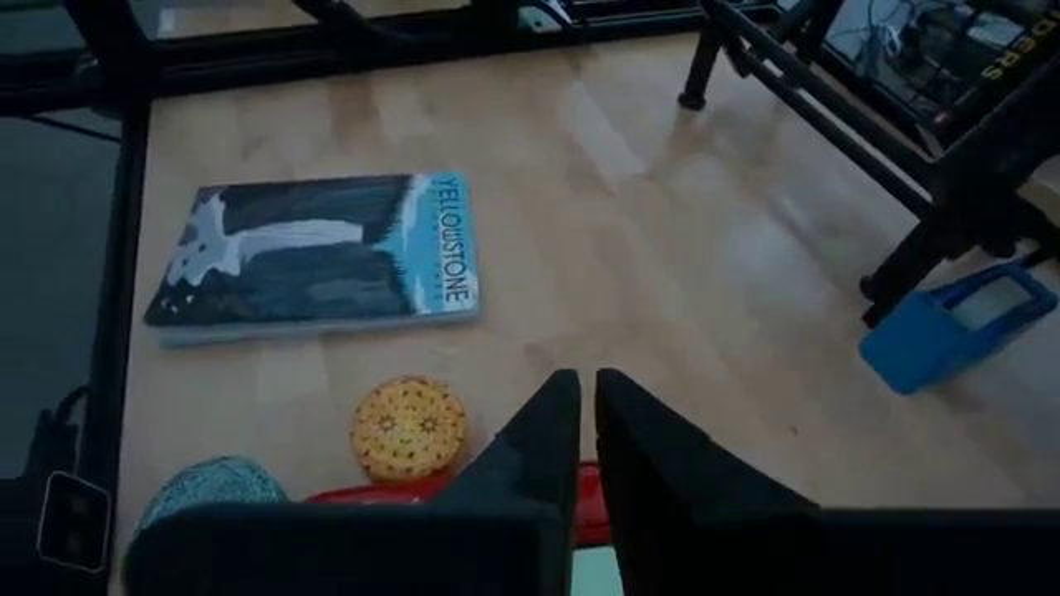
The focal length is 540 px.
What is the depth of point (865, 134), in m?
0.408
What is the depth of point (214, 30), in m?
0.574
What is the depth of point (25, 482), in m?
0.247
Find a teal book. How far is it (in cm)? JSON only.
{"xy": [333, 255], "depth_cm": 40.1}
